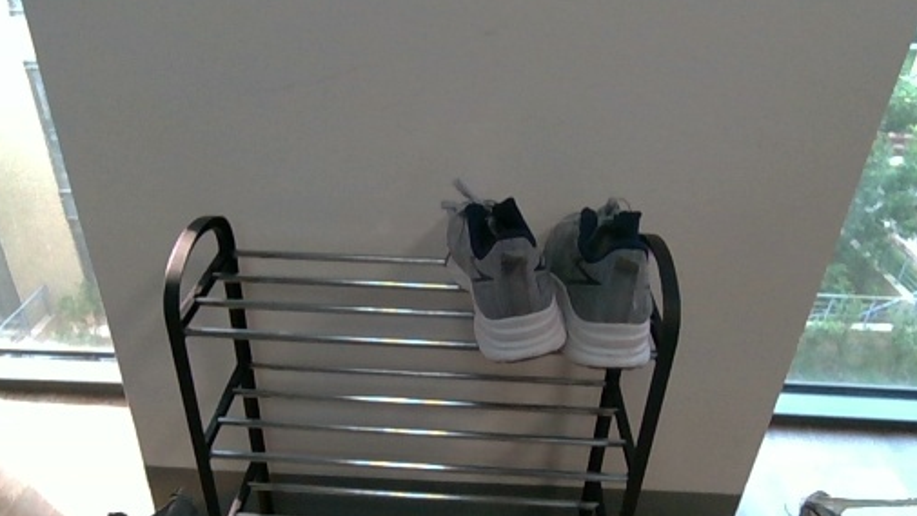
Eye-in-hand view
the floor sneaker at <598, 257> measured width = 84 mm
length of the floor sneaker at <598, 257> = 146 mm
